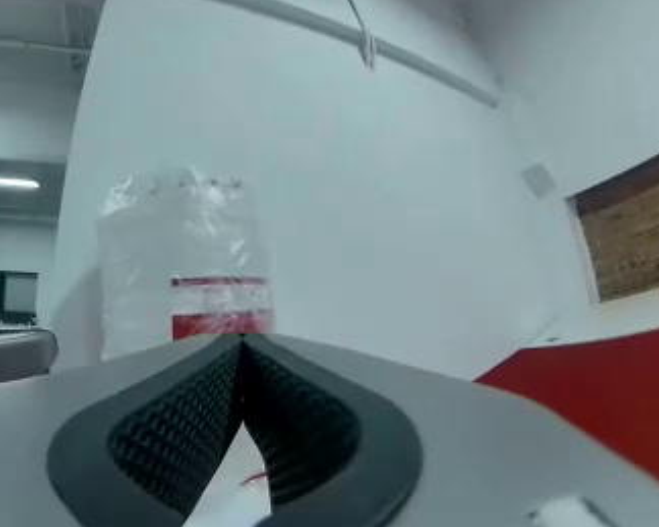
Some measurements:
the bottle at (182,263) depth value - 0.341 m
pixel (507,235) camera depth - 1.429 m
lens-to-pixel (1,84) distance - 1.282 m
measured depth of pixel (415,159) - 1.107 m
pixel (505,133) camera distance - 1.752 m
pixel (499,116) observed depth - 1.770 m
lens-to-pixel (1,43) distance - 0.949 m
